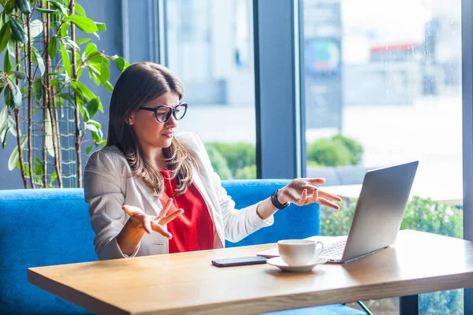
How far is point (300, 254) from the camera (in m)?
2.666
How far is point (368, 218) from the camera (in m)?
2.821
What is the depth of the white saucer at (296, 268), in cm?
267.8
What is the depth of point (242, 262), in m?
2.792
